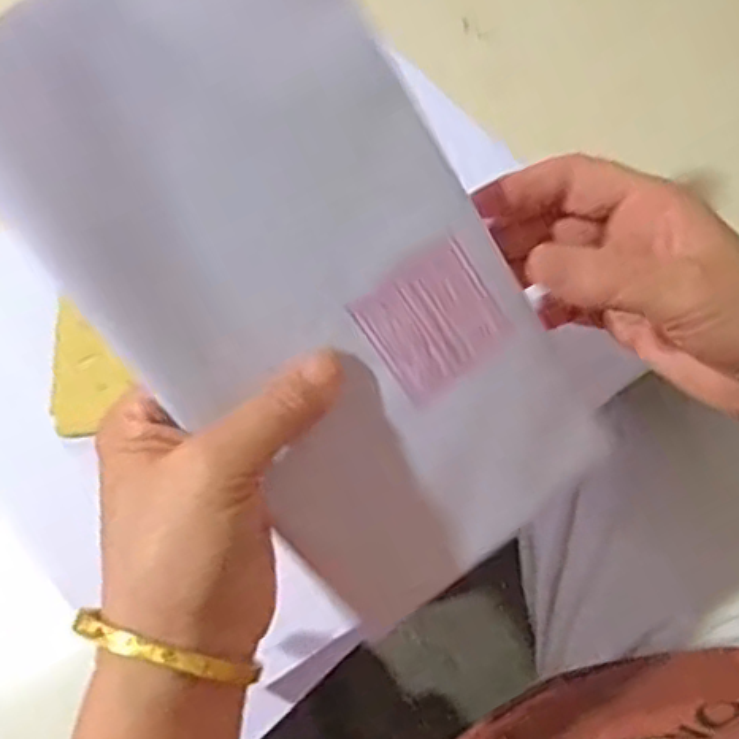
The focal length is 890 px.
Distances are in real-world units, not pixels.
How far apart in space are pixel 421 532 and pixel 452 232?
118 mm

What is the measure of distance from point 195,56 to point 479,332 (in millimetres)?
134

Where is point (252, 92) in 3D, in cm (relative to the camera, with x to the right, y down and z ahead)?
(-3.6, -8.7, 28.9)

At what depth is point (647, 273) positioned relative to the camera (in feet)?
0.992

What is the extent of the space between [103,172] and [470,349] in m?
0.139

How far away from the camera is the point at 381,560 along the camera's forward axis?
0.350 meters

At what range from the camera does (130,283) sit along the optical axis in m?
0.296

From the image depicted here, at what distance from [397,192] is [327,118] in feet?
0.113

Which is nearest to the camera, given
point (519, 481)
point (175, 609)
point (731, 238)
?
point (175, 609)

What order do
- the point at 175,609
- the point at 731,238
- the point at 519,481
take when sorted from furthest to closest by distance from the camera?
the point at 519,481 > the point at 731,238 > the point at 175,609

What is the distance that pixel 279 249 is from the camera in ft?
1.005

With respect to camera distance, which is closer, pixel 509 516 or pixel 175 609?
pixel 175 609

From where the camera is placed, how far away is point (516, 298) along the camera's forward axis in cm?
33.6

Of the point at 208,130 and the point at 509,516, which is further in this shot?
the point at 509,516

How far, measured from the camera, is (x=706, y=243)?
1.044 ft

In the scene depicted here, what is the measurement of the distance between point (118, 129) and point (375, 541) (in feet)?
0.569

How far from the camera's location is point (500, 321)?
33.3 cm

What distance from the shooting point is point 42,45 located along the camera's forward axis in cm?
26.4

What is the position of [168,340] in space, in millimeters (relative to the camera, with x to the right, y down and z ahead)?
(-66, -10, 305)

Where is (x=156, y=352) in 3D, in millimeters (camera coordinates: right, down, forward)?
(-70, -5, 303)

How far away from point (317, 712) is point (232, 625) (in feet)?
1.135

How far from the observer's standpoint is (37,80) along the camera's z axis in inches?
10.51

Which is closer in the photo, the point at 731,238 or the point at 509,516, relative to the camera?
the point at 731,238
